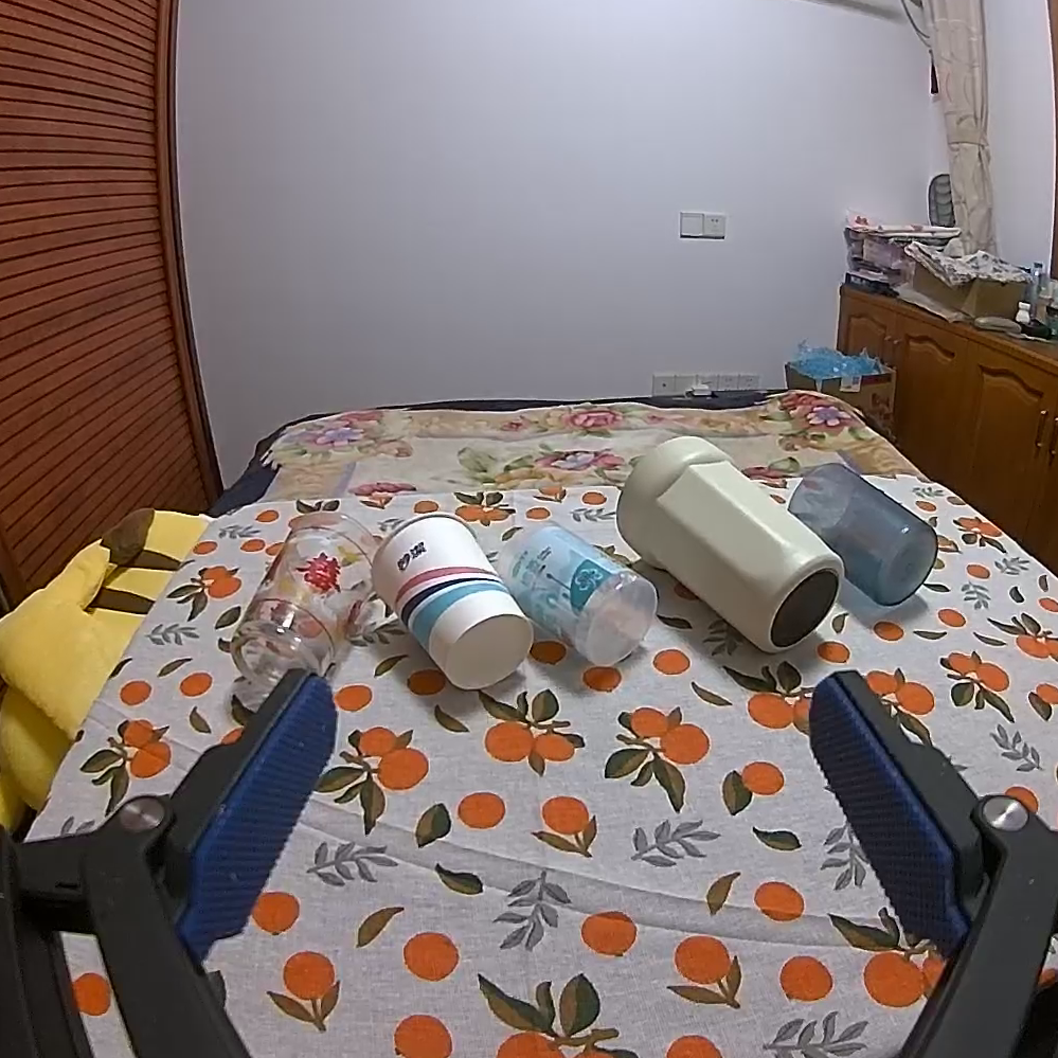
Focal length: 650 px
1. What length does the large cream tumbler have? A rough figure will do. Write numbers in words.
one hundred fifty-two millimetres
2. Please estimate how far the yellow plush toy near [73, 631] lies from the orange-print tablecloth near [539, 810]. A rough figure will do. Write numbers in words.
four hundred seventy millimetres
3. i need the depth for the large cream tumbler
A rough figure will do. Write numbers in words.
three hundred fifty-six millimetres
4. Identify the one closer to the camera: the blue translucent cup or the orange-print tablecloth.
the orange-print tablecloth
5. Give your best guess for how wide the large cream tumbler is. A rough figure will do. Write numbers in words.
seventy-four millimetres
6. I'm wondering how far the large cream tumbler near [723, 554] is from the blue translucent cup near [861, 529]. A rough figure will do. Write numbers in words.
one hundred seventeen millimetres
